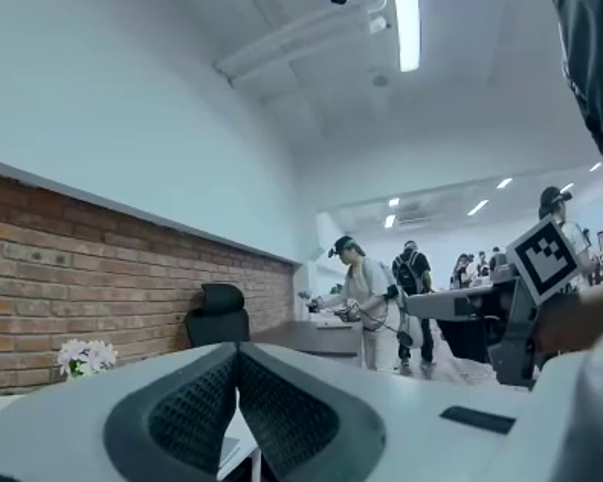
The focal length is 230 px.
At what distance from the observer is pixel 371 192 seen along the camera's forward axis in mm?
2932

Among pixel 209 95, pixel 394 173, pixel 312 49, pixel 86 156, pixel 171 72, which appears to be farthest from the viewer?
pixel 394 173

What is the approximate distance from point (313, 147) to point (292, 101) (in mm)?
903

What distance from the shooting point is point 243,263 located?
1.767 metres

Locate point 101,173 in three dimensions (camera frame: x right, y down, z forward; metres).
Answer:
(-0.684, -0.243, 0.582)

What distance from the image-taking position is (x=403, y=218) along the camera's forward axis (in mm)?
6409

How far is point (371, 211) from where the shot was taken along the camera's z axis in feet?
20.117

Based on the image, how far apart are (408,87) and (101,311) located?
3649 millimetres

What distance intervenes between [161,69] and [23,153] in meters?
0.914

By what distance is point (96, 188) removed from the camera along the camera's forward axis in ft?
1.849

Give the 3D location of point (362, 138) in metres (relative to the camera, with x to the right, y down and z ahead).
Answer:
(0.880, -1.380, 3.063)

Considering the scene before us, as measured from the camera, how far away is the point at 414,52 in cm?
163.9

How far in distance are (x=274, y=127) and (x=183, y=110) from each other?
1.679 m

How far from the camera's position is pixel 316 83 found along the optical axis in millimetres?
2210

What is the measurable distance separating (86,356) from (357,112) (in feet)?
11.589

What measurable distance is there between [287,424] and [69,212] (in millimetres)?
959

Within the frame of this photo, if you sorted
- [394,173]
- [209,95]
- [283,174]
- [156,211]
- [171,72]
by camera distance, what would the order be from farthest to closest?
[394,173] → [283,174] → [209,95] → [171,72] → [156,211]

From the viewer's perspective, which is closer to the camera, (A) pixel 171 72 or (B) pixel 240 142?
(A) pixel 171 72

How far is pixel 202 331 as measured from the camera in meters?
1.055

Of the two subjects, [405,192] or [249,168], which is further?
[405,192]

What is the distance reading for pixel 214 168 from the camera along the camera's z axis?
1.301 metres

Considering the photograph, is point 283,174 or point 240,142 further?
point 283,174

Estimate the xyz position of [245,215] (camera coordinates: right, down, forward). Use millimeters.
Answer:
(-399, -182, 1610)
